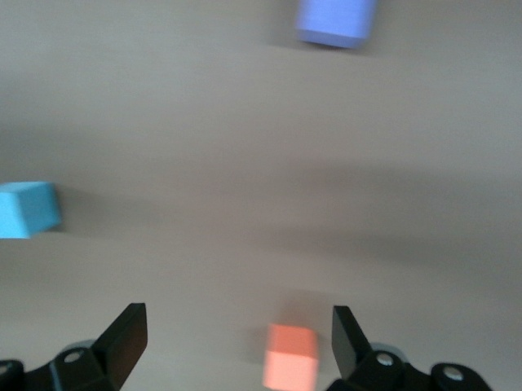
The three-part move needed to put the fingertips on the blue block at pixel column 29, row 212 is 28.5 centimetres to the left, 1.2 centimetres up and 24.1 centimetres forward.
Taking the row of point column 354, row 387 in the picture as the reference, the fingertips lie above it.
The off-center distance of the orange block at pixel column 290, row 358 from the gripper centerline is 5.0 centimetres to the right.
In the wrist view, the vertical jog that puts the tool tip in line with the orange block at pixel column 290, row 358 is 18.5 centimetres down.
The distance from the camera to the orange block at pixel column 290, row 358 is 42.1 centimetres.
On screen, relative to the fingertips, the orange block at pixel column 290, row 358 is lower.
